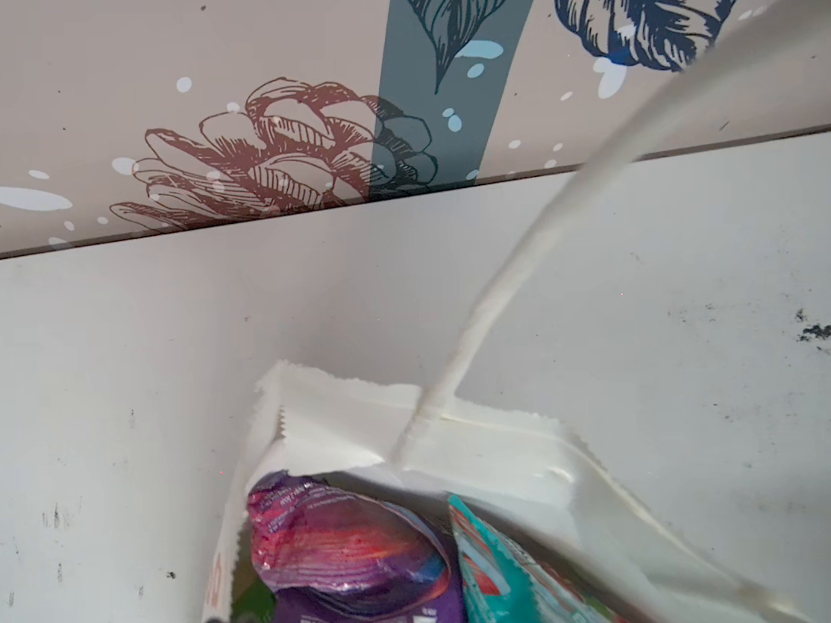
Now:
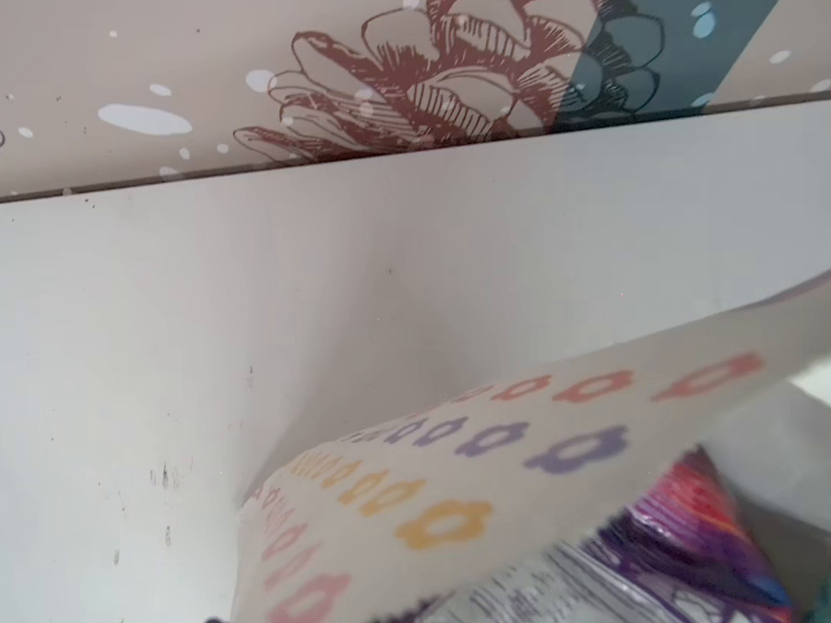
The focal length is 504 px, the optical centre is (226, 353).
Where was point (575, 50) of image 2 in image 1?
[368, 141]
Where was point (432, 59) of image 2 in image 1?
[261, 148]
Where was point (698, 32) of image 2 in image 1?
[452, 127]
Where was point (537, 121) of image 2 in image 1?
[356, 193]
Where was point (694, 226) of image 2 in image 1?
[471, 271]
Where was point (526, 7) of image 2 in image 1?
[322, 111]
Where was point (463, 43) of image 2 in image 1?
[282, 136]
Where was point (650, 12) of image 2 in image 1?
[413, 114]
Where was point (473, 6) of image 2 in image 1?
[282, 110]
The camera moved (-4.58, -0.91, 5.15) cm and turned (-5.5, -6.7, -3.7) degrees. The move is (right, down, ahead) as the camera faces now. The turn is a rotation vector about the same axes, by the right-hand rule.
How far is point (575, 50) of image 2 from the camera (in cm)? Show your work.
In image 1: (368, 141)
Lens distortion: small, but non-square pixels can throw off triangulation
Depth by eye ≈ 29.8 cm
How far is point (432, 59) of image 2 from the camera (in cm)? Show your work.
In image 1: (261, 148)
Lens distortion: small, but non-square pixels can throw off triangulation
Depth by eye ≈ 30.9 cm
